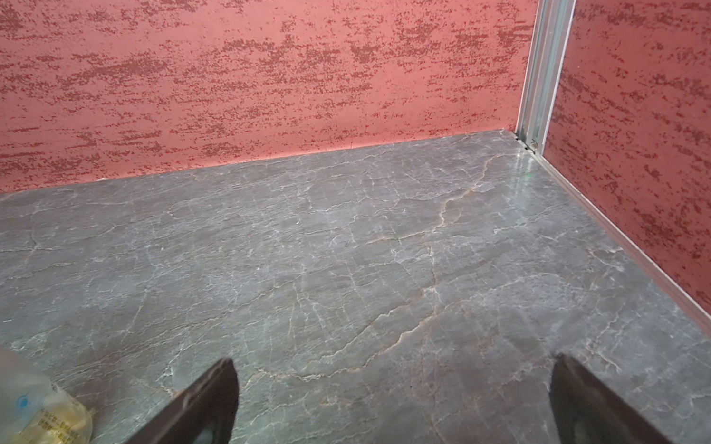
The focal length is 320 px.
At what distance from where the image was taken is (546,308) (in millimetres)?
232

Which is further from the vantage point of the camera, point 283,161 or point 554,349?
point 283,161

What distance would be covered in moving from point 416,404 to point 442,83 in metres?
0.378

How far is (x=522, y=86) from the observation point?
17.26 inches

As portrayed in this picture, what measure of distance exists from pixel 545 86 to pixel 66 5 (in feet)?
1.909

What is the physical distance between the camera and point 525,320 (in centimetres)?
22.9

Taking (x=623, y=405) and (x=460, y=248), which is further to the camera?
(x=460, y=248)

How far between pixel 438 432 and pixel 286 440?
0.088 m

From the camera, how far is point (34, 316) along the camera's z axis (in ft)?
0.985

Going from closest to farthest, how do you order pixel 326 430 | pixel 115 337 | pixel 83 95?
pixel 326 430, pixel 115 337, pixel 83 95

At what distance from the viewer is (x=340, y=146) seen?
0.478 meters

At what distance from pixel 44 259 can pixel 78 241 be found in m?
0.028

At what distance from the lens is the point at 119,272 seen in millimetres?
326

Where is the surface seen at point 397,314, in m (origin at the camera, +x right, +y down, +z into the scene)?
(0.034, 0.065, 0.250)

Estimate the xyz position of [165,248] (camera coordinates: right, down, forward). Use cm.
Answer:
(-18.5, 2.2, 34.4)

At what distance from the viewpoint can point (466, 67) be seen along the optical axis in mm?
419

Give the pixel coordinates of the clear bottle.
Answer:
(3, 410)

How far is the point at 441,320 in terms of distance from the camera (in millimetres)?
240
